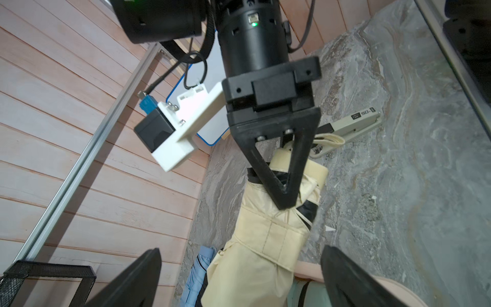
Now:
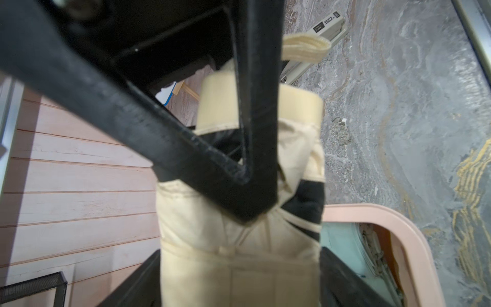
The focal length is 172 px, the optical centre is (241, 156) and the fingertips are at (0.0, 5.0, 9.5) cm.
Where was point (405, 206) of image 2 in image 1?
[436, 303]
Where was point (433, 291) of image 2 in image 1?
out of view
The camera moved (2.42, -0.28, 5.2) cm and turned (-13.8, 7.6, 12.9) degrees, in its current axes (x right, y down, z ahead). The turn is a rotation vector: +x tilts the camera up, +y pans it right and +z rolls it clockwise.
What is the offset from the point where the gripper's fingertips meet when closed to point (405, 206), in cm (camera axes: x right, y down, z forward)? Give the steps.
In image 1: (436, 303)
Lens distortion: small
With the camera's turn undone = (436, 303) rotated by (13.8, -7.6, -12.9) degrees = (389, 199)
Parallax in x = 389 - 405 = -16 px
Pixels from centre = 389 - 241 = 148 px
Depth = (focal length * move right - pixels from centre * move ahead) / parallax = (172 * 2.42 - 148 * 5.2) / (-16) = (416.24 - 769.6) / (-16) = -353.36 / (-16) = 22.1 cm
Right of the camera: about 21.2 cm
Down from the camera: about 5.9 cm
From the fingertips = (right, down, depth) - fingertips = (21.2, 5.9, 22.1) - (0.0, 5.0, 9.5) = (21.2, 0.9, 12.6) cm
Between the fingers? no
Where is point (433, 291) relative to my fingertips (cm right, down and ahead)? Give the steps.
In image 1: out of view, so can't triangulate
Depth by eye: about 11.3 cm
Right of the camera: about 12.7 cm
Down from the camera: about 8.2 cm
From the fingertips = (right, down, depth) - fingertips = (12.7, 8.2, 11.3) - (0.0, 5.0, 9.5) = (12.7, 3.2, 1.8) cm
Between the fingers? no
